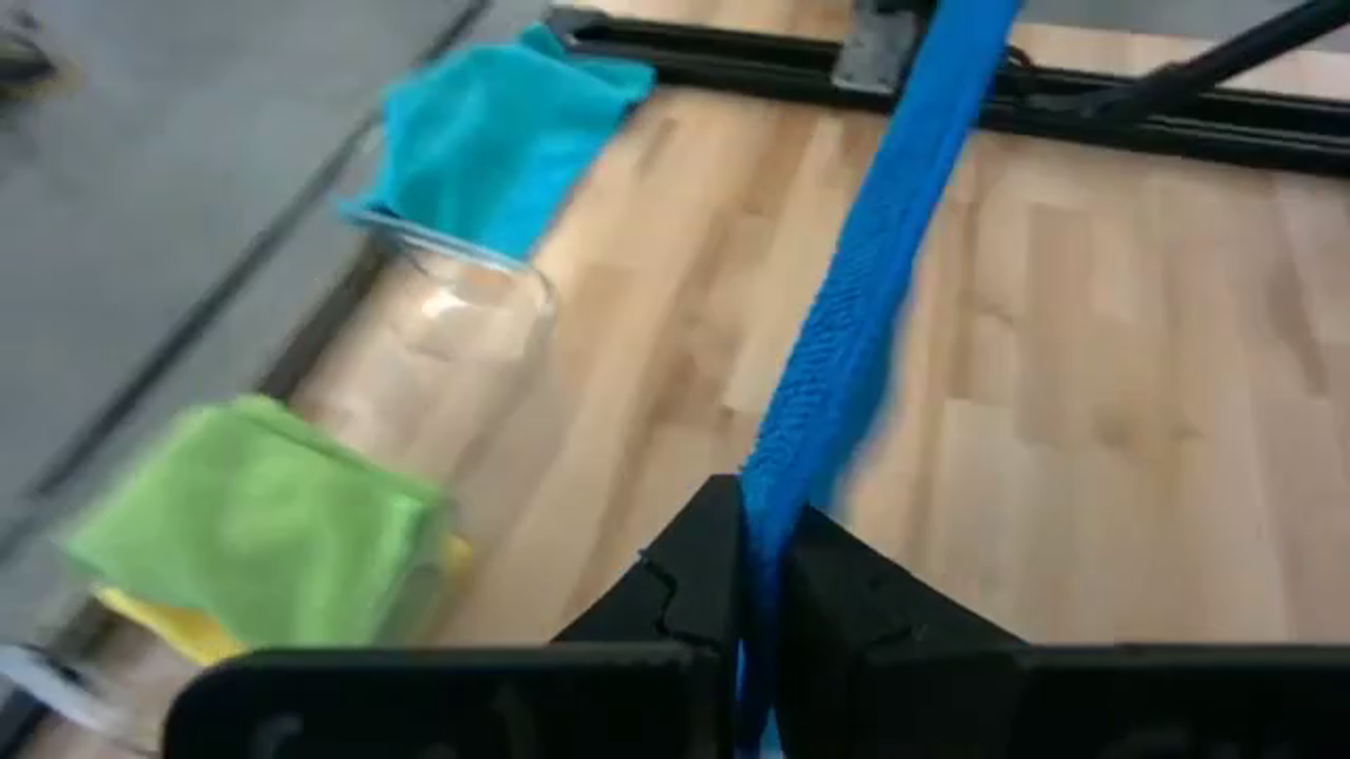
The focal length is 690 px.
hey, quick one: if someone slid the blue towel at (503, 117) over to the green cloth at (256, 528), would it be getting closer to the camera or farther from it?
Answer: Closer.
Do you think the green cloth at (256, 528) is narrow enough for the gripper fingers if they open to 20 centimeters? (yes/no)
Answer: Yes.
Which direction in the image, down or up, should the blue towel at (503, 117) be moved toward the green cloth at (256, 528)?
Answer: Down.
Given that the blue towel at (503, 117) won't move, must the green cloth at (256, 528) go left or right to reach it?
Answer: Right.
